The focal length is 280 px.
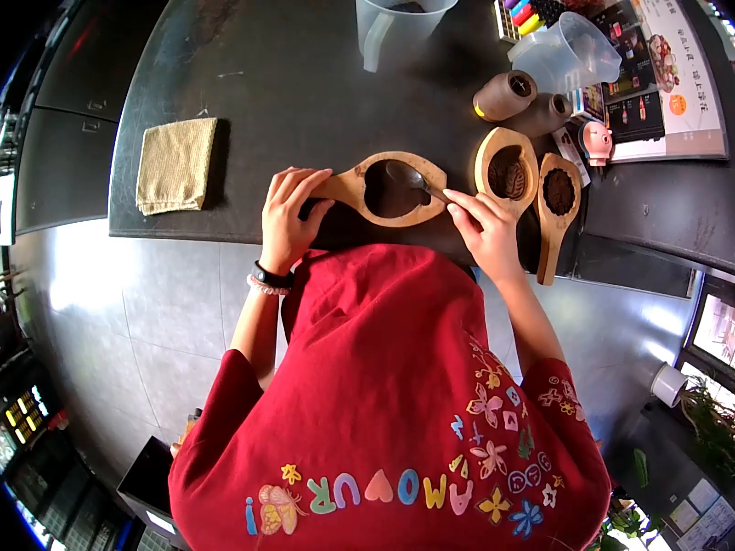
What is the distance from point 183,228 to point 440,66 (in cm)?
47.0

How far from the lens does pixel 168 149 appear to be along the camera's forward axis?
13.08 inches

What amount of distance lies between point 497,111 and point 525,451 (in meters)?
0.400

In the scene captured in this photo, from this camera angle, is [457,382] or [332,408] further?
[457,382]

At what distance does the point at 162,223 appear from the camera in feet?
1.199

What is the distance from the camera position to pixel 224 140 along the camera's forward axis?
0.344 m

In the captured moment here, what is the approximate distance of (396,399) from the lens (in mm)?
198

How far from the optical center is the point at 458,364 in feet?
0.767

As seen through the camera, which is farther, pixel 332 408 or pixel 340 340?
pixel 340 340

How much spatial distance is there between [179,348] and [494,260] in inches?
67.99

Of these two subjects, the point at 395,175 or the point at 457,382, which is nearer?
the point at 457,382

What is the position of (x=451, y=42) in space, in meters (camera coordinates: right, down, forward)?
(0.127, -0.382, 0.326)

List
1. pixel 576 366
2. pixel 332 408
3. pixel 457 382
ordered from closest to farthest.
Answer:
pixel 332 408, pixel 457 382, pixel 576 366

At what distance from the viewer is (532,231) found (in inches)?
16.14

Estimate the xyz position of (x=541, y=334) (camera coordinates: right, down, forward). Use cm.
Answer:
(23.2, 7.8, 32.0)

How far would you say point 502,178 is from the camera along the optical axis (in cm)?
36.6

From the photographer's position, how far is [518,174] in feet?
1.194

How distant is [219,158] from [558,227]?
53.0 centimetres

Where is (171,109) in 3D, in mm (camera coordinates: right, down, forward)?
(-332, -276, 321)

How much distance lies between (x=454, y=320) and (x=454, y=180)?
201mm

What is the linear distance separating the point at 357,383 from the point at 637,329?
2.607 m

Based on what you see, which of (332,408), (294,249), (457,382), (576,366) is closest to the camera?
(332,408)

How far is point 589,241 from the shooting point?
0.397 meters
